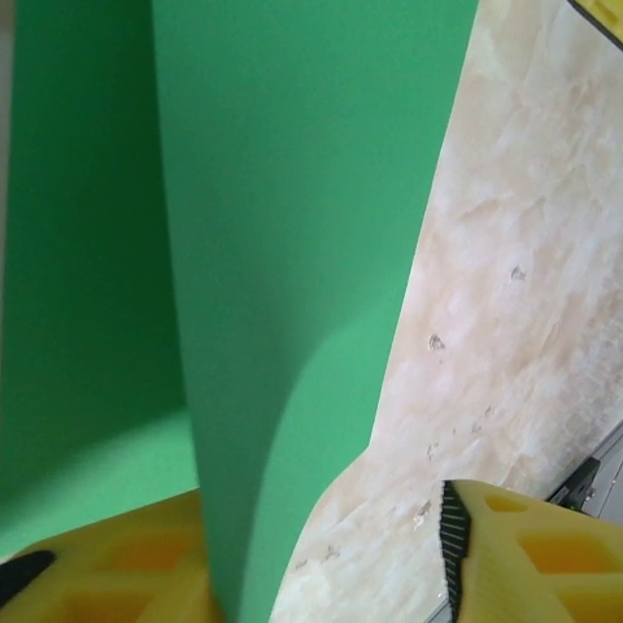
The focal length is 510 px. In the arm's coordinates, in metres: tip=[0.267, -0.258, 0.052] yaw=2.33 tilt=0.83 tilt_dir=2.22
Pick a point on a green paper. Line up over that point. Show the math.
Green paper: pixel (304, 110)
Where the gripper would land: (232, 407)
Gap right in the image ~ 0.022 m
Gap up in the image ~ 0.061 m
Image right, in the arm's axes = (cos(yaw), sin(yaw)) = (cos(2.33), sin(2.33)) = (-0.688, 0.725)
Image up, in the arm's axes = (-sin(yaw), cos(yaw)) = (-0.725, -0.688)
Move = gap right * image right + gap up * image up = 0.022 * (-0.688, 0.725) + 0.061 * (-0.725, -0.688) = (-0.059, -0.026) m
New position = tip + move = (0.267, -0.258) + (-0.059, -0.026) = (0.208, -0.284) m
Distance to move = sqrt((-0.059)**2 + (-0.026)**2) = 0.064 m
Lined up already (within 0.02 m)? 0.064 >= 0.02, so no
